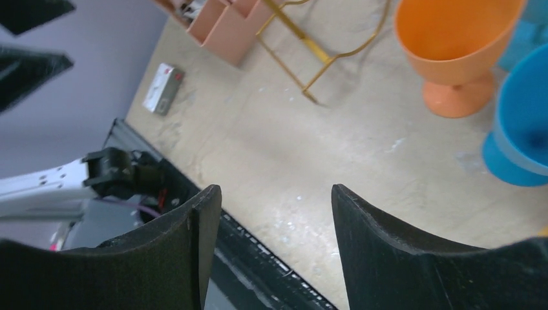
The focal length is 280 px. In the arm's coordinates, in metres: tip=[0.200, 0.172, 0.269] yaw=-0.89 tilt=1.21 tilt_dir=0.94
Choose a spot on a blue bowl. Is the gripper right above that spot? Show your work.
Blue bowl: pixel (530, 38)
Where the gripper would land: (390, 209)
Error right in the image ≈ 0.165 m
Error up in the image ≈ 0.180 m
Image right, in the arm's axes = (cos(yaw), sin(yaw)) = (cos(-0.89), sin(-0.89)) = (0.629, -0.777)
Image up, in the arm's axes = (-sin(yaw), cos(yaw)) = (0.777, 0.629)
Move = error right × image right + error up × image up = 0.165 × (0.629, -0.777) + 0.180 × (0.777, 0.629) = (0.244, -0.015) m
New position = tip + move = (0.200, 0.172) + (0.244, -0.015) = (0.444, 0.157) m
Distance to move = √(0.244² + (-0.015)²) = 0.244 m
Lined up (within 0.02 m)? 0.244 ≥ 0.02, so no
